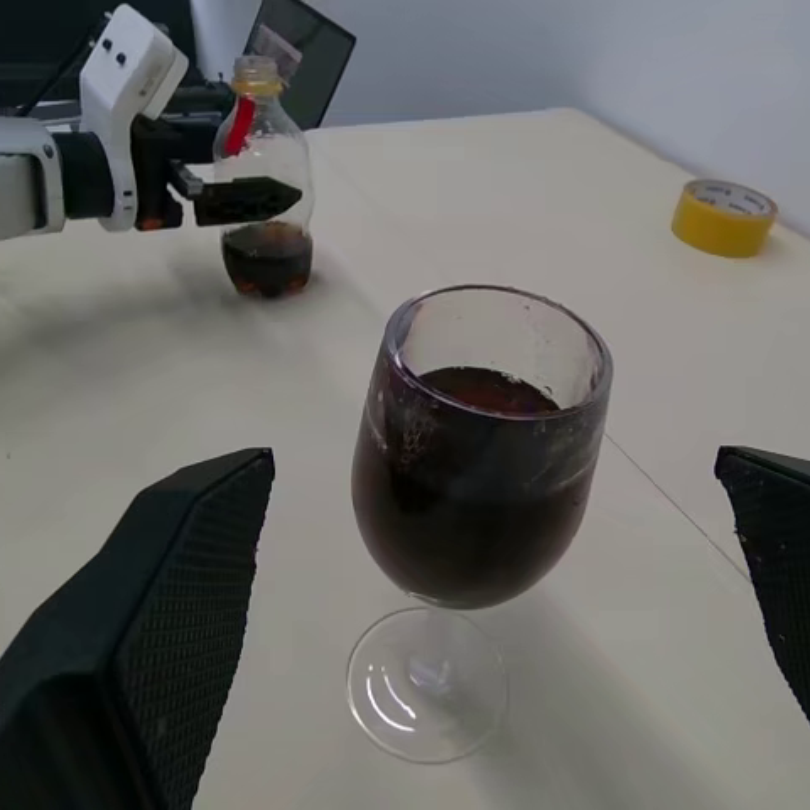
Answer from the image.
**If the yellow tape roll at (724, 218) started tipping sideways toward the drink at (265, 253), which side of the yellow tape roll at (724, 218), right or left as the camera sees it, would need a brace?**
left

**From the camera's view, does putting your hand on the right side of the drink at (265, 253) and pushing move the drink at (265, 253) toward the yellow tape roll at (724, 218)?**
no

